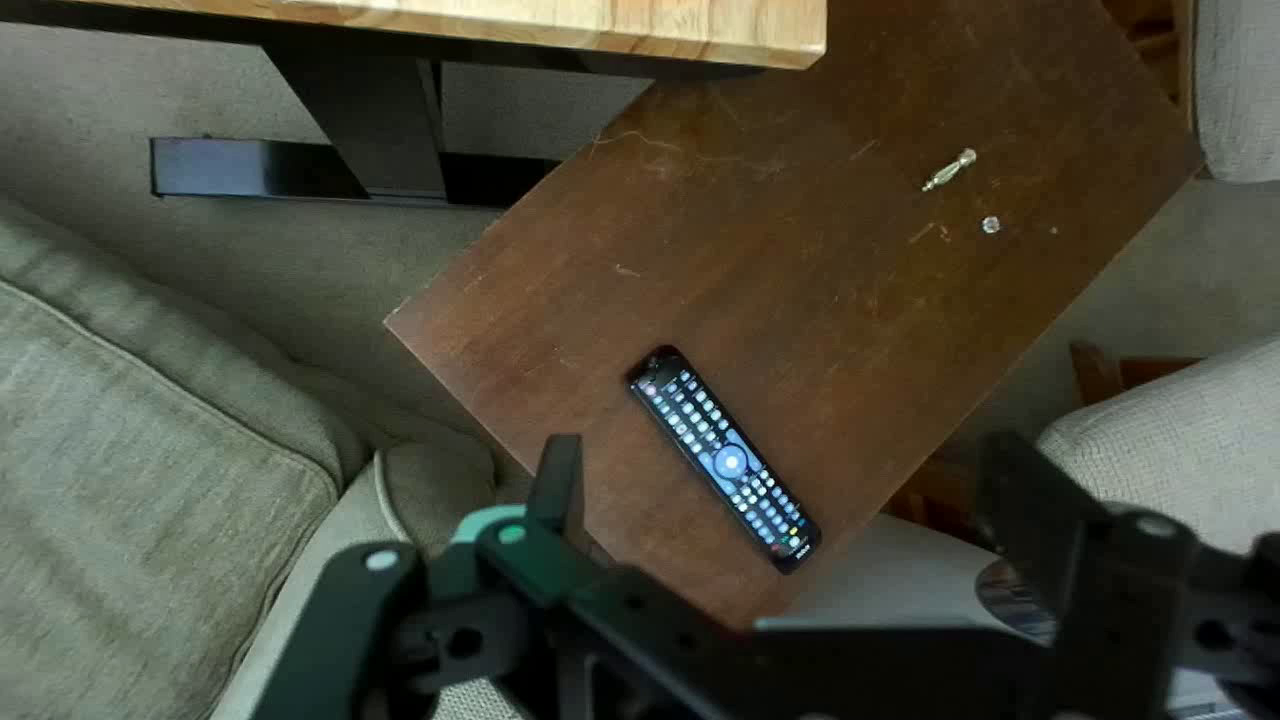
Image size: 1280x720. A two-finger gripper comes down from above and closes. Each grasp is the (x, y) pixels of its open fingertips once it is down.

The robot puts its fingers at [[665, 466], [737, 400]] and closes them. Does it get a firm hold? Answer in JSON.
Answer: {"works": true}

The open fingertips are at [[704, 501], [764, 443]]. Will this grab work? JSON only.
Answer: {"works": true}

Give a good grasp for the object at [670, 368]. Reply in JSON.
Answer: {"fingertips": [[695, 490], [757, 435]]}

